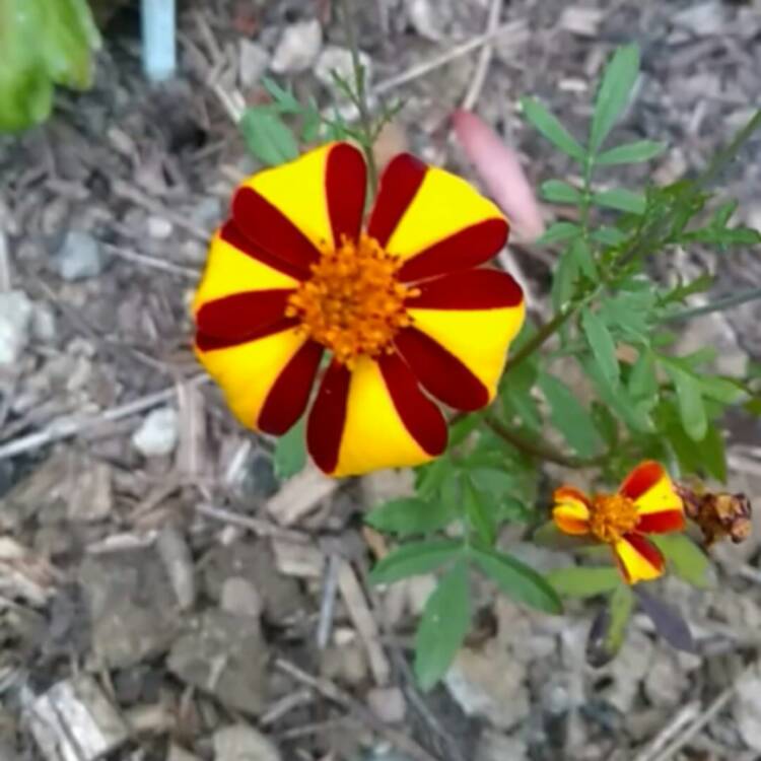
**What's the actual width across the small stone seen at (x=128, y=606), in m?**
0.014

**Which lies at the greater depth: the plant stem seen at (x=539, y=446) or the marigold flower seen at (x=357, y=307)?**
plant stem

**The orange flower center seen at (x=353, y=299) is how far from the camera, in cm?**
27.1

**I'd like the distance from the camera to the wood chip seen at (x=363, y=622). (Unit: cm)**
35.8

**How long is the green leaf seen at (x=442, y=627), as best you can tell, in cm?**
2.0

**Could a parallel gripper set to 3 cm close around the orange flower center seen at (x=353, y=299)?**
yep

